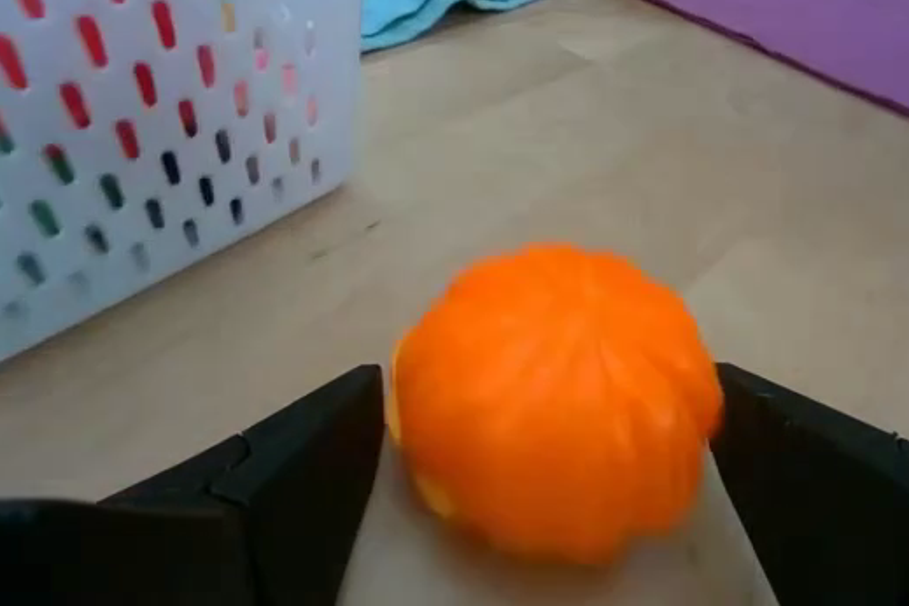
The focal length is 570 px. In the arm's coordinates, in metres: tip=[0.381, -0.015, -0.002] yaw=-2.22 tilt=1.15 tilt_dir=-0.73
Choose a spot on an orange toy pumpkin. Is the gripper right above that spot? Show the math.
Orange toy pumpkin: pixel (556, 401)
Where the gripper would land: (530, 395)
Offset right in the image ≈ -0.004 m
Offset up in the image ≈ -0.022 m
Image right, in the arm's axes = (cos(yaw), sin(yaw)) = (cos(-2.22), sin(-2.22)) = (-0.605, -0.797)
Image up, in the arm's axes = (-sin(yaw), cos(yaw)) = (0.797, -0.605)
Move = offset right * image right + offset up * image up = -0.004 * (-0.605, -0.797) + (-0.022) * (0.797, -0.605) = (-0.015, 0.016) m
Target = tip + move = (0.381, -0.015) + (-0.015, 0.016) = (0.366, 0.001) m
Length of the move = sqrt((-0.015)^2 + 0.016^2) = 0.022 m
Lined up (within 0.02 m)? 0.022 >= 0.02, so no
